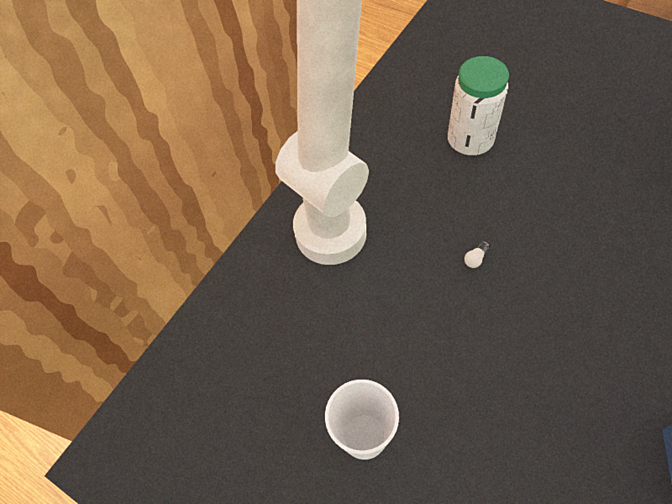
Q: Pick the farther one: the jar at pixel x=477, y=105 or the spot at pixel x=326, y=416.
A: The jar at pixel x=477, y=105
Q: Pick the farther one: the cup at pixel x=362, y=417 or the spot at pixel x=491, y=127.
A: The spot at pixel x=491, y=127
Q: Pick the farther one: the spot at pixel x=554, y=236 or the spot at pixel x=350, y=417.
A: The spot at pixel x=554, y=236
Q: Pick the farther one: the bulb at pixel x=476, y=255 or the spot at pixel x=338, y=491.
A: The bulb at pixel x=476, y=255
